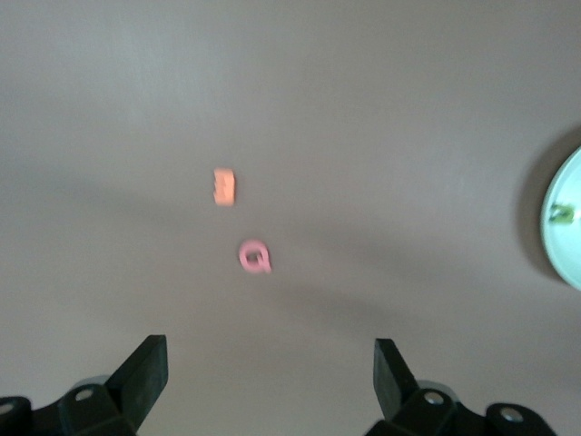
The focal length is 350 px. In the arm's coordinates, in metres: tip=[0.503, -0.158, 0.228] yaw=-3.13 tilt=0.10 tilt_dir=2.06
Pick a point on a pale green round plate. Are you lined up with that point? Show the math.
Pale green round plate: pixel (561, 206)
Where the gripper would land: (274, 240)
Error right in the image ≈ 0.324 m
Error up in the image ≈ 0.032 m
Image right, in the arm's axes = (cos(yaw), sin(yaw)) = (cos(-3.13), sin(-3.13)) = (-1.000, -0.012)
Image up, in the arm's axes = (-sin(yaw), cos(yaw)) = (0.012, -1.000)
Move = error right × image right + error up × image up = 0.324 × (-1.000, -0.012) + 0.032 × (0.012, -1.000) = (-0.324, -0.036) m
Goal = tip + move = (0.503, -0.158) + (-0.324, -0.036) = (0.179, -0.194) m
Length of the move = √((-0.324)² + (-0.036)²) = 0.326 m
Lined up (within 0.02 m)? 0.326 ≥ 0.02, so no
